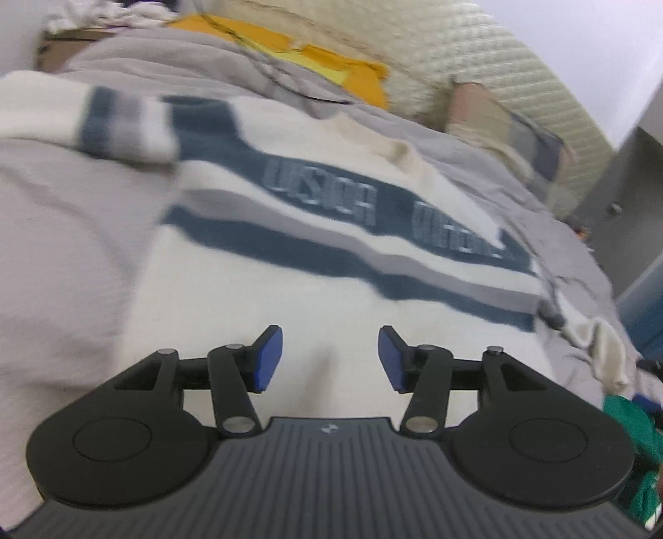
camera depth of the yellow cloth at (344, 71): 69.5 cm
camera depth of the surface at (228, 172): 26.6 cm
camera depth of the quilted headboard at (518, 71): 83.8 cm
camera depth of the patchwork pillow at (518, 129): 89.9 cm
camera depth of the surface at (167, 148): 24.5 cm
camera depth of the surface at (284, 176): 31.2 cm
